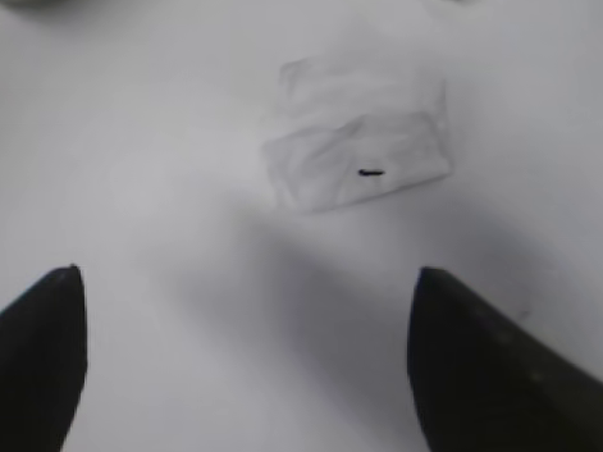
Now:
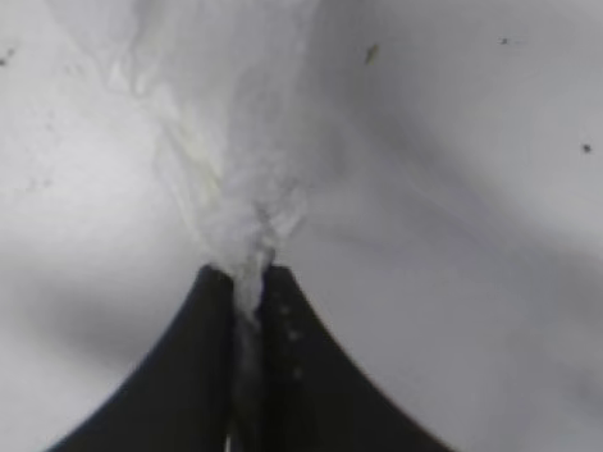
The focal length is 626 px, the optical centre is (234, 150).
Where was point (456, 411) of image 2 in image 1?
out of view
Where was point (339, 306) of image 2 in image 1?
out of view
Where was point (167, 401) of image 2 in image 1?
on the gripper
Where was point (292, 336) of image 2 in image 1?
on the gripper
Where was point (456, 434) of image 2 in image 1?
out of view
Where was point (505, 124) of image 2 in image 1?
out of view
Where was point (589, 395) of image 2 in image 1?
out of view
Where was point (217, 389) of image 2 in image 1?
on the gripper
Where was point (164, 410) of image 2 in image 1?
on the gripper
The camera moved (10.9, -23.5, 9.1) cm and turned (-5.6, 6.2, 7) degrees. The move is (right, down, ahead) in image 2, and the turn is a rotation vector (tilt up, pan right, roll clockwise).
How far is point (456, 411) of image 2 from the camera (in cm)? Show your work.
Match in image 1: out of view, so can't triangulate
Depth ≈ 15.3 cm
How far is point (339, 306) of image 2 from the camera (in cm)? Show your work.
Match in image 1: out of view, so can't triangulate
Depth ≈ 15.0 cm
